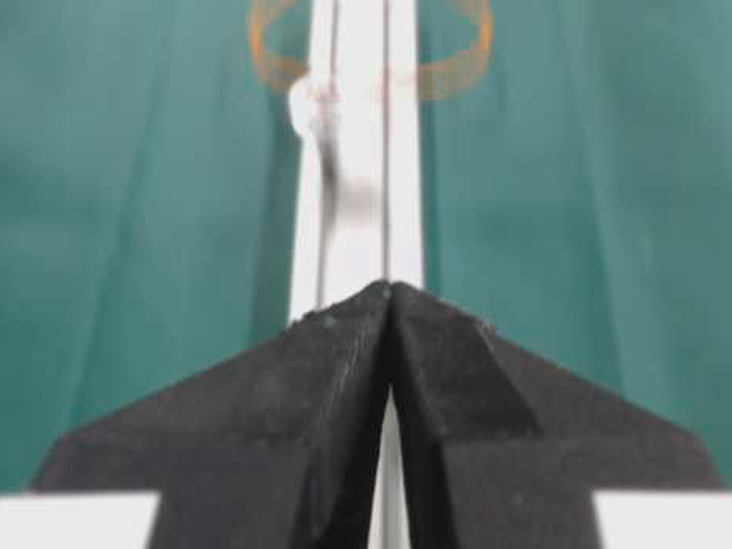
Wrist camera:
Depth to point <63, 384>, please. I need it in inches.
~17.0 in.

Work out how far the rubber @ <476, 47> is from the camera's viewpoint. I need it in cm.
~56.6 cm.

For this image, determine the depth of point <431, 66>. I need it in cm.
~56.0 cm.

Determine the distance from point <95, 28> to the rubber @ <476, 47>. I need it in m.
~0.220 m.

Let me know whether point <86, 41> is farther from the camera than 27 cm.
Yes.

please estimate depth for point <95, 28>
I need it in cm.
~57.6 cm.

